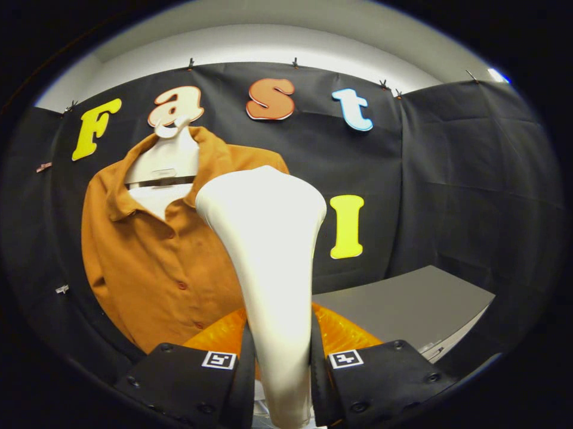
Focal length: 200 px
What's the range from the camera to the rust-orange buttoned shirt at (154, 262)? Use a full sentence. In this image, the depth of the rust-orange buttoned shirt at (154, 262) is roughly 24.7 centimeters.
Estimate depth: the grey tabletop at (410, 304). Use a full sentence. Looking through the camera, the grey tabletop at (410, 304) is about 34.6 centimeters away.
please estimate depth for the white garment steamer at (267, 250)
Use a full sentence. From the viewpoint of this photo, the white garment steamer at (267, 250) is 9.7 centimeters away.
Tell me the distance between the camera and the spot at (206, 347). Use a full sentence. The spot at (206, 347) has a depth from the camera of 7.1 centimeters.
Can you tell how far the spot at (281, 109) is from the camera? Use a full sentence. Looking through the camera, the spot at (281, 109) is about 70.3 centimeters away.
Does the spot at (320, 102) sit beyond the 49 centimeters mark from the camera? Yes.
